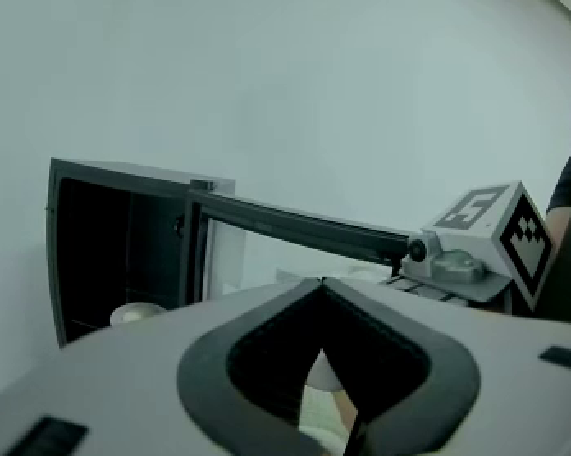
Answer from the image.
### What depth does the camera see pixel (453, 89) at? Roughly is fine.
around 812 millimeters

### Who's farther from the camera here, pixel (127, 189) or pixel (481, 173)?
pixel (481, 173)

### Give the depth of pixel (374, 5) relative to the camera. Roughly is fine.
around 708 millimeters

### From where this photo was taken, how far away is pixel (534, 25)? Roughly is fine.
around 683 millimeters

